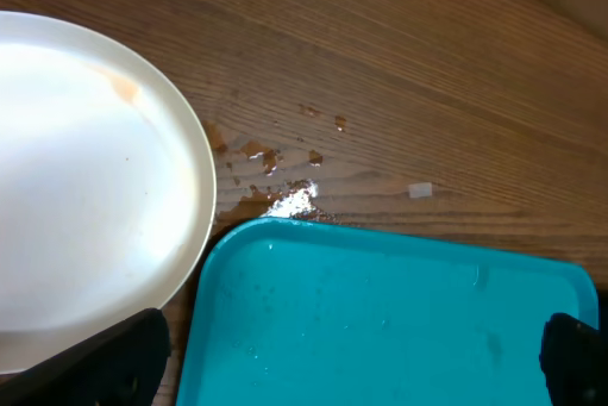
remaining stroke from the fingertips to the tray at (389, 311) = 17.4 cm.
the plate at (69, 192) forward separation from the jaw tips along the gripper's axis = 13.2 cm.
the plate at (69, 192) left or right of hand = Left.
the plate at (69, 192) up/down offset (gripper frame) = Down 2.7 cm.
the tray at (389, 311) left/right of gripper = Right.
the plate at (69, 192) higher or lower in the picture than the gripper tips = Higher.
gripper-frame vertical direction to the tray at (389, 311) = Down.
